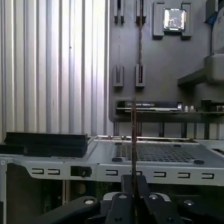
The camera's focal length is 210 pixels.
(1) Which is farther out, pixel (66, 45) or pixel (146, 174)?
Solution: Pixel (66, 45)
(2) Is pixel (213, 7) more distant from the camera than 50 cm? Answer yes or no.
Solution: No
(3) How far away does pixel (44, 183) sit from the point where this was shot? A rough figure will do.
Solution: Approximately 35 cm
